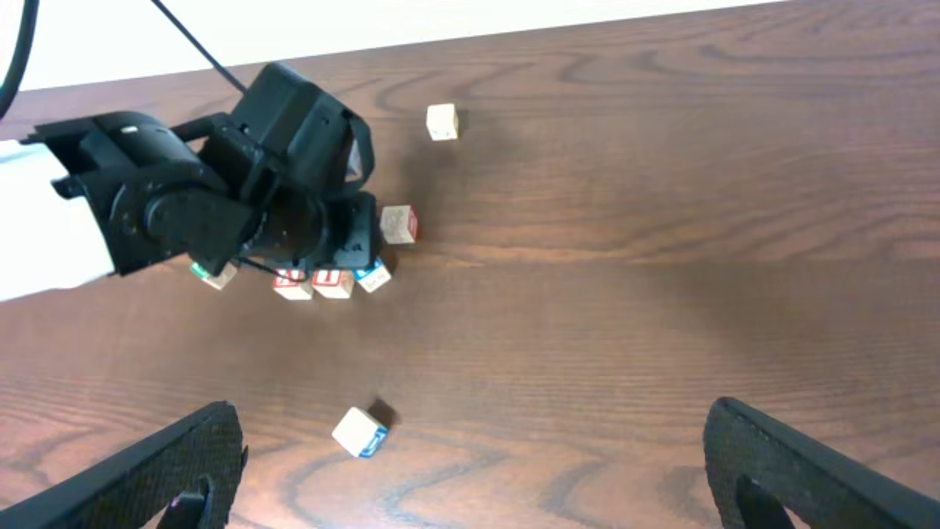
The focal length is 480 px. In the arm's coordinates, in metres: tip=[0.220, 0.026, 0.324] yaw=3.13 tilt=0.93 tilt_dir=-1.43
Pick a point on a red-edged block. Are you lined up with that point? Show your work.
Red-edged block: pixel (291, 288)
Where the gripper would land if lowered straight down: (551, 496)
Error right in the picture ≈ -0.248 m
Error up in the picture ≈ 0.191 m
Picture right, in the arm's axes = (cos(yaw), sin(yaw)) = (cos(3.13), sin(3.13)) = (-1.000, 0.012)
Picture up, in the arm's axes = (-sin(yaw), cos(yaw)) = (-0.012, -1.000)
Move = error right * picture right + error up * picture up = -0.248 * (-1.000, 0.012) + 0.191 * (-0.012, -1.000) = (0.246, -0.194) m
Goal = tip + move = (0.220, 0.026) + (0.246, -0.194) = (0.466, -0.168) m
Length of the move = sqrt(0.246^2 + (-0.194)^2) = 0.313 m
Lined up (within 0.02 m)? 0.313 >= 0.02, so no
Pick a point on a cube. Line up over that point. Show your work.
Cube: pixel (334, 281)
Where the gripper would land if lowered straight down: (551, 496)
Error right in the picture ≈ -0.198 m
Error up in the picture ≈ 0.193 m
Picture right, in the arm's axes = (cos(yaw), sin(yaw)) = (cos(3.13), sin(3.13)) = (-1.000, 0.012)
Picture up, in the arm's axes = (-sin(yaw), cos(yaw)) = (-0.012, -1.000)
Move = error right * picture right + error up * picture up = -0.198 * (-1.000, 0.012) + 0.193 * (-0.012, -1.000) = (0.196, -0.195) m
Goal = tip + move = (0.220, 0.026) + (0.196, -0.195) = (0.416, -0.169) m
Length of the move = sqrt(0.196^2 + (-0.195)^2) = 0.276 m
Already lined up (within 0.02 m)? 0.276 >= 0.02, so no
